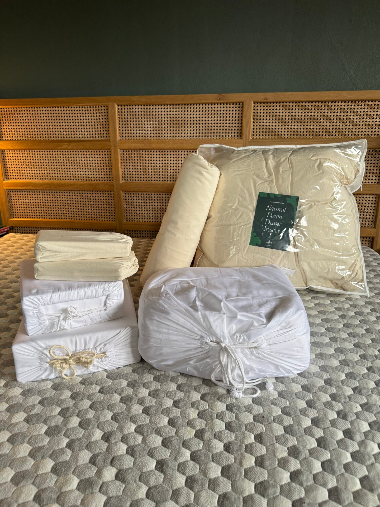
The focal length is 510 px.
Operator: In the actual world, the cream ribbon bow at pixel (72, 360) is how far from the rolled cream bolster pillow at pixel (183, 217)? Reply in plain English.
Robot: They're about 0.65 meters apart.
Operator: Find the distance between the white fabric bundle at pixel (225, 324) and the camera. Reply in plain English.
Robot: I'd say 1.30 meters.
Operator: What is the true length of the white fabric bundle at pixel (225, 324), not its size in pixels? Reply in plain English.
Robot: close to 0.44 meters
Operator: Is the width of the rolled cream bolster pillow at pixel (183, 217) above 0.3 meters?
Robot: Nope
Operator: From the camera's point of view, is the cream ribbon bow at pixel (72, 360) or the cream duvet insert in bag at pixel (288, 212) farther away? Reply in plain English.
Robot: The cream duvet insert in bag, I'd say.
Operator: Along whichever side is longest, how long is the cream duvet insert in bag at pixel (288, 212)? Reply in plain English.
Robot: 0.64 meters.
